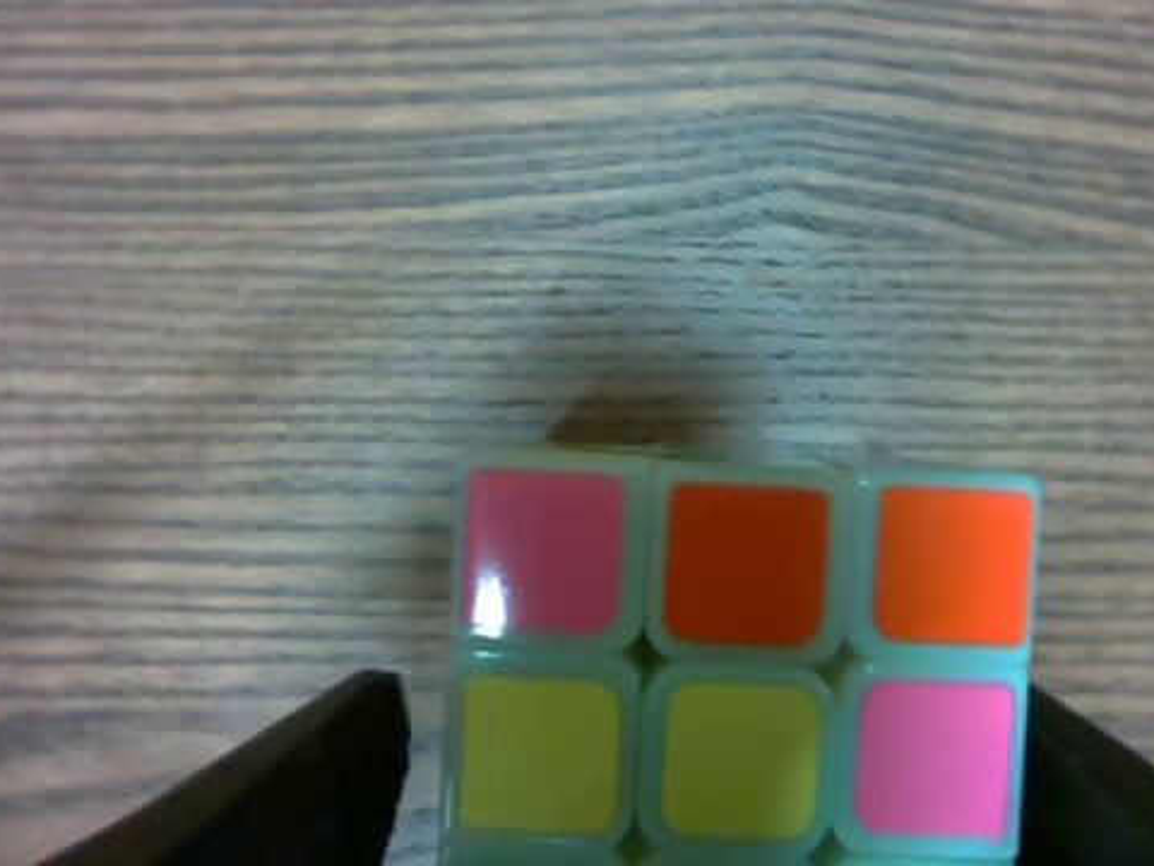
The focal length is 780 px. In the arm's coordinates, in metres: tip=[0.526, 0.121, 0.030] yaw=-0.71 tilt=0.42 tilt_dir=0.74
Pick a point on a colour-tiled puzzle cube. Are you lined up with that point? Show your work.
Colour-tiled puzzle cube: pixel (748, 650)
Spot straight below the gripper: (672, 716)
Offset right in the image ≈ 0.005 m
Offset up in the image ≈ 0.015 m
Image right, in the arm's axes = (cos(yaw), sin(yaw)) = (cos(-0.71), sin(-0.71)) = (0.758, -0.652)
Image up, in the arm's axes = (-sin(yaw), cos(yaw)) = (0.652, 0.758)
Move = offset right × image right + offset up × image up = 0.005 × (0.758, -0.652) + 0.015 × (0.652, 0.758) = (0.014, 0.008) m
Target = tip + move = (0.526, 0.121) + (0.014, 0.008) = (0.540, 0.129) m
Length of the move = √(0.014² + 0.008²) = 0.016 m
Lined up (within 0.02 m)? 0.016 < 0.02, so yes
